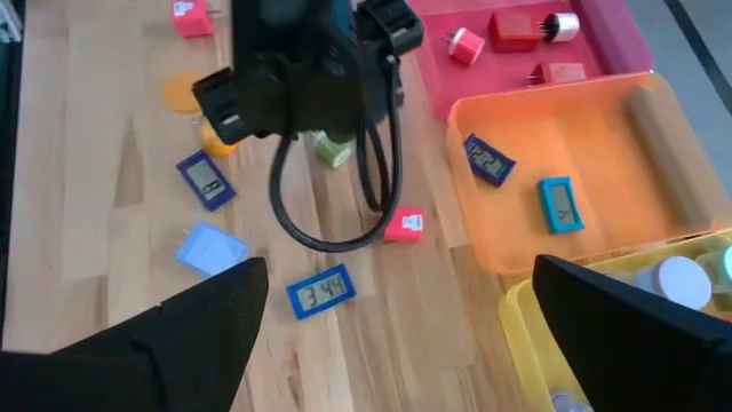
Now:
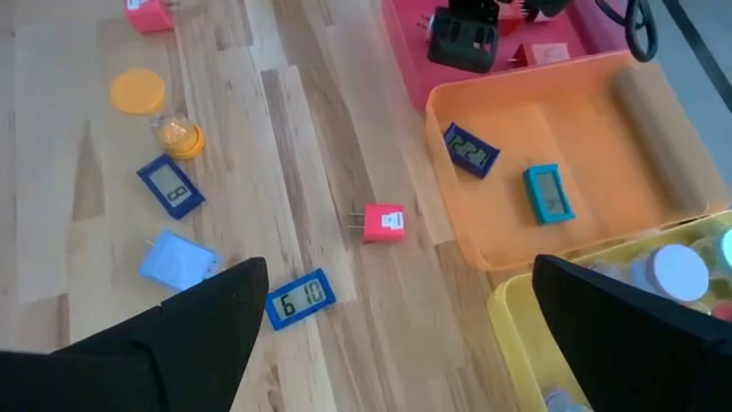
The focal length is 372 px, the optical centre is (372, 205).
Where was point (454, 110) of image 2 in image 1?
[474, 122]
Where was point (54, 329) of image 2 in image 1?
[94, 306]
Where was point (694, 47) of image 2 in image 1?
[707, 69]
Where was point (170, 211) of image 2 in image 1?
[205, 203]
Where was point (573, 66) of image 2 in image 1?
[588, 86]
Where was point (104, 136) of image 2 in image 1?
[146, 131]
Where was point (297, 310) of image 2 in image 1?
[319, 302]
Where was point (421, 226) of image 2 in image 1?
[438, 229]
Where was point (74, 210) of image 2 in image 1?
[116, 197]
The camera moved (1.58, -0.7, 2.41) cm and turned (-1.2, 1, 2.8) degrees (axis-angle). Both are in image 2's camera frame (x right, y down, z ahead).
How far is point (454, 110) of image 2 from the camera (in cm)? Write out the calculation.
Same point in image 1: (474, 122)
Lens distortion: small
Without the rotation = (474, 122) rotated by (1.2, -1, -2.8) degrees = (463, 109)
Shift in x = 463 - 454 = 9 px, too small to triangulate
Depth by eye ~ 40.5 cm
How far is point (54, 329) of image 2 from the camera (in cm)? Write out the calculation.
Same point in image 1: (94, 306)
Lens distortion: small
Without the rotation = (94, 306) rotated by (1.2, -1, -2.8) degrees = (91, 313)
Shift in x = 91 - 54 = 37 px
Pixels from centre = 91 - 372 = -281 px
Depth = (focal length * move right - pixels from centre * move ahead) / shift = (372 * 1.58 - (-281) * 2.41) / 37 = (587.76 - (-677.21)) / 37 = 1264.97 / 37 = 34.2 cm
